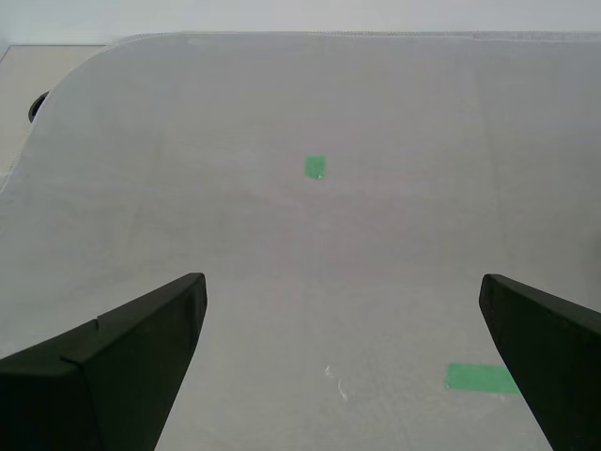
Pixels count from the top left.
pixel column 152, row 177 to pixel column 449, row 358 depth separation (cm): 9
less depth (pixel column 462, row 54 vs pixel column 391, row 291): pixel column 391, row 291
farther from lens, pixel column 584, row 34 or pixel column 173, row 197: pixel column 584, row 34
